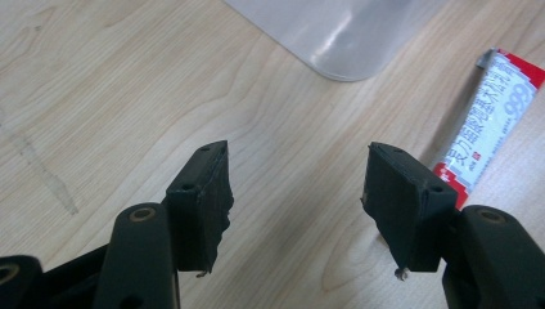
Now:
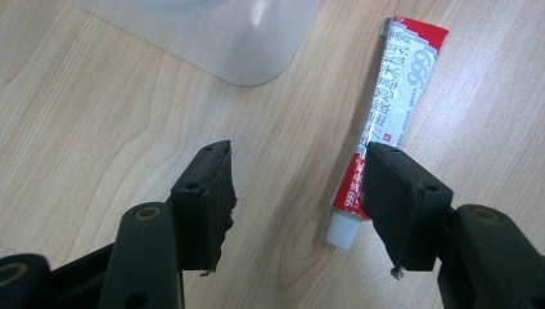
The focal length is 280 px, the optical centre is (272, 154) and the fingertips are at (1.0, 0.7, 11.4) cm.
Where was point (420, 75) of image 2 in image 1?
[517, 107]
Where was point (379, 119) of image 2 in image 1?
[471, 136]
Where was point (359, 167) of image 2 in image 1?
[444, 177]
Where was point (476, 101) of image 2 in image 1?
out of view
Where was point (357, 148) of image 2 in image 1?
[444, 159]
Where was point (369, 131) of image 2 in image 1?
[459, 145]
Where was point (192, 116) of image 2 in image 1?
[274, 94]
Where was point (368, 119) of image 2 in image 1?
[459, 133]
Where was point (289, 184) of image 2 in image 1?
[357, 183]
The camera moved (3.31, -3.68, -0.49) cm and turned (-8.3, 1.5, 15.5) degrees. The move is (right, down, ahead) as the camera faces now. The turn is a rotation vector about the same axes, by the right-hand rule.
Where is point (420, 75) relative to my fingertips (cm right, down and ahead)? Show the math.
Same point in image 1: (517, 107)
Lens distortion: small
Corrected for the turn = (517, 107) rotated by (8.3, -1.5, -15.5) degrees = (489, 0)
Disparity in y = 0 - 75 = -75 px
Pixels from centre = 0 - 154 = -154 px
Depth = (focal length * move down - pixels from centre * move ahead) / disparity = (280 * (-3.68) - (-154) * (-0.49)) / (-75) = (-1030.4 - 75.46) / (-75) = -1105.86 / (-75) = 14.7 cm
Right of the camera = (x - centre x) * depth / focal length = (420 - 272) * 14.7 / 280 = 7.8 cm
Down from the camera = (y - centre y) * depth / focal length = (75 - 154) * 14.7 / 280 = -4.1 cm
From the fingertips = (right, down, depth) - fingertips = (7.8, -4.1, 14.7) - (1.0, 0.7, 11.4) = (6.8, -4.8, 3.3) cm
Between the fingers? no
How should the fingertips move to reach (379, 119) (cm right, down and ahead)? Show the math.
Same point in image 1: (471, 136)
Lens distortion: small
Corrected for the turn = (471, 136) rotated by (8.3, -1.5, -15.5) degrees = (449, 43)
Disparity in y = 43 - 119 = -76 px
Pixels from centre = 43 - 154 = -111 px
Depth = (focal length * move down - pixels from centre * move ahead) / disparity = (280 * (-3.68) - (-111) * (-0.49)) / (-76) = (-1030.4 - 54.39) / (-76) = -1084.79 / (-76) = 14.3 cm
Right of the camera = (x - centre x) * depth / focal length = (379 - 272) * 14.3 / 280 = 5.5 cm
Down from the camera = (y - centre y) * depth / focal length = (119 - 154) * 14.3 / 280 = -1.8 cm
From the fingertips = (right, down, depth) - fingertips = (5.5, -1.8, 14.3) - (1.0, 0.7, 11.4) = (4.5, -2.5, 2.9) cm
Between the fingers? no
